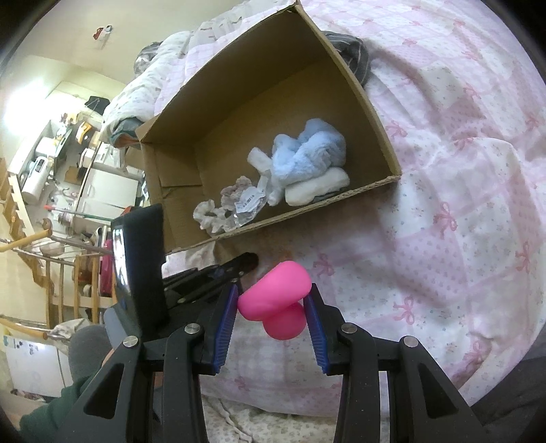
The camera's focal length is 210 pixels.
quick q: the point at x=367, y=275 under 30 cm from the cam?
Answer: yes
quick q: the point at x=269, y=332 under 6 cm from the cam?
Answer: no
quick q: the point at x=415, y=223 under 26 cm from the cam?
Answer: yes
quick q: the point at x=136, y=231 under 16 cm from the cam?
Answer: yes
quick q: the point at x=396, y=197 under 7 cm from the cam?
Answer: no
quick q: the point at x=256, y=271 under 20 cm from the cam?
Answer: no
